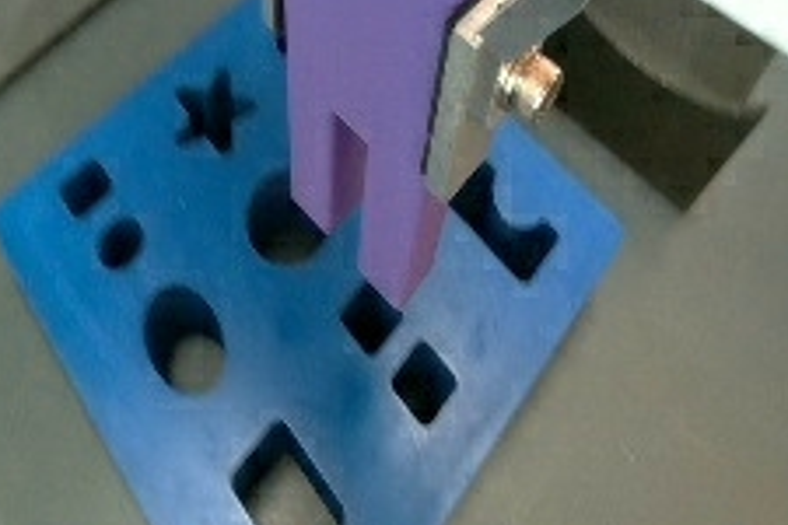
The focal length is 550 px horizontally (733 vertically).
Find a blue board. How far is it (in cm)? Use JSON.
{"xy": [138, 236], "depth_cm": 28.3}
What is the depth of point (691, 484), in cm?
27.1
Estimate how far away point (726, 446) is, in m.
0.28
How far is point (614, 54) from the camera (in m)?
0.32
